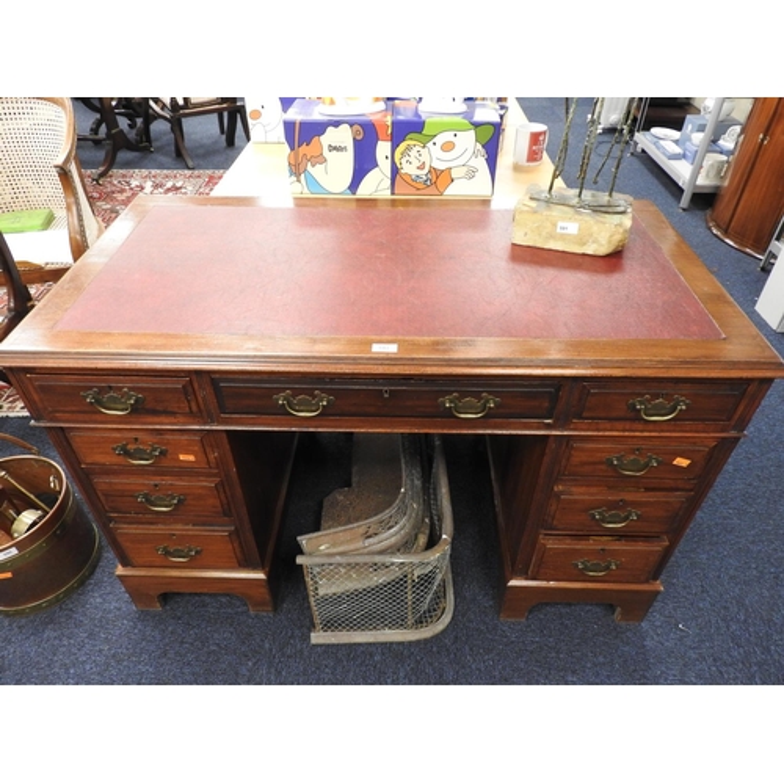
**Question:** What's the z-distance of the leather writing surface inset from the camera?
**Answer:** 1.24m

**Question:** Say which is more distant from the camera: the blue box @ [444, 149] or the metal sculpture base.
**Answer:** the blue box

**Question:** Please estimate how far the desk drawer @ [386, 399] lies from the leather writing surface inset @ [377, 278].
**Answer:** 0.23m

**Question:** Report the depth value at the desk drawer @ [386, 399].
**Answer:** 1.14m

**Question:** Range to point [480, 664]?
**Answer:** 1.47m

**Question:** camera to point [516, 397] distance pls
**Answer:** 1.13m

